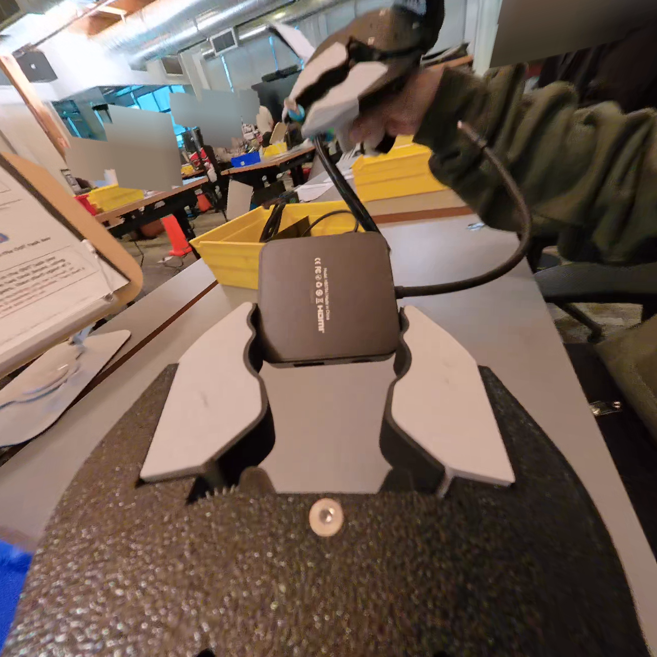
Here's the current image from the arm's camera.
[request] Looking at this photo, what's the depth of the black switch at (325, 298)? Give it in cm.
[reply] Around 12.0 cm
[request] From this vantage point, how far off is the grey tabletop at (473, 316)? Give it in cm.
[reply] Around 35.5 cm
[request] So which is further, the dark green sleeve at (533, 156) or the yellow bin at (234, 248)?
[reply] The yellow bin
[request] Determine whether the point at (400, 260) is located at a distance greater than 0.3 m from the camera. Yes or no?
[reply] Yes
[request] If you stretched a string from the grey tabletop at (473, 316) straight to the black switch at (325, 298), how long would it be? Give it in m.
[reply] Around 0.301 m
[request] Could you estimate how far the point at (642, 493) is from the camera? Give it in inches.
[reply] Around 8.0 in
